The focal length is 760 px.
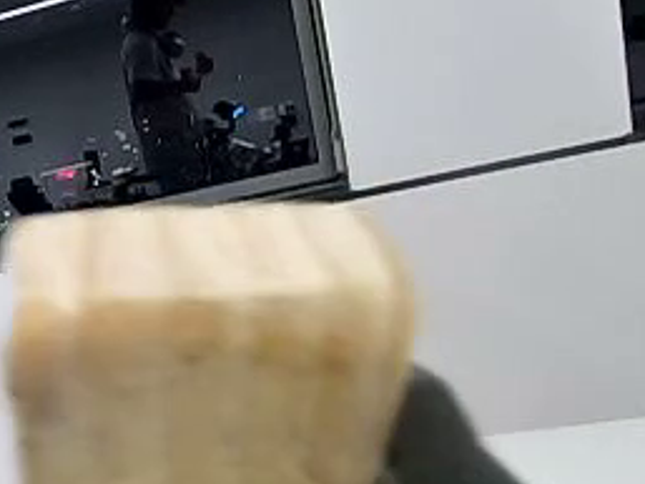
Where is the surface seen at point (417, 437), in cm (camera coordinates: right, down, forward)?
(0.9, 1.8, 7.3)

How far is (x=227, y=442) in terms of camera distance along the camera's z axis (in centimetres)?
6.7

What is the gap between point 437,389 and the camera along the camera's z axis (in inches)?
3.22

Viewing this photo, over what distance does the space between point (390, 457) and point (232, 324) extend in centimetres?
2.0

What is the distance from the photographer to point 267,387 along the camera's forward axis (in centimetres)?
6.5

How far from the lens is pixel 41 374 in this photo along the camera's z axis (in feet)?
0.20

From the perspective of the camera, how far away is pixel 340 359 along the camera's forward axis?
0.07 m

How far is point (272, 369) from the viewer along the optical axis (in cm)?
6.4

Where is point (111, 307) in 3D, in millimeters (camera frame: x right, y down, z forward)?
(-17, 5, 61)

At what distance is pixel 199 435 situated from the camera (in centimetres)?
6.6

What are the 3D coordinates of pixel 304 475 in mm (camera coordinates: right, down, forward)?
(-2, 21, 70)

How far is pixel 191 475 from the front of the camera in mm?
68

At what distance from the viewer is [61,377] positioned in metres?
0.06
